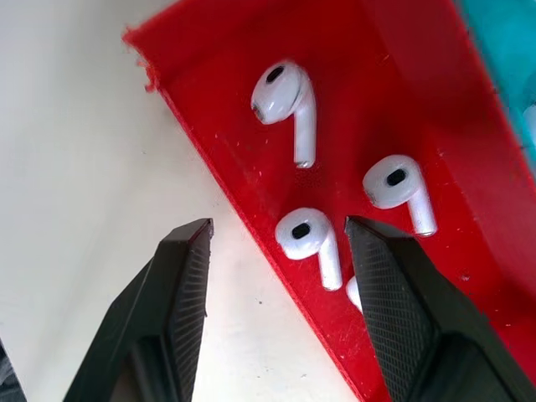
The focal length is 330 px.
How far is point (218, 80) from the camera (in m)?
0.11
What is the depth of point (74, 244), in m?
0.13
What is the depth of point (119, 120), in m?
0.12
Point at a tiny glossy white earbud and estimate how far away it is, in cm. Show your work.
Location: (394, 182)
Edge pixels: (376, 206), (426, 189)
Size in pixels = √((426 − 376)² + (206 − 189)²) = 53 px
Actual size ≈ 1.8 cm
Distance = focal length × actual size ÷ size in pixels = 330 × 1.8 ÷ 53 = 11.2 cm
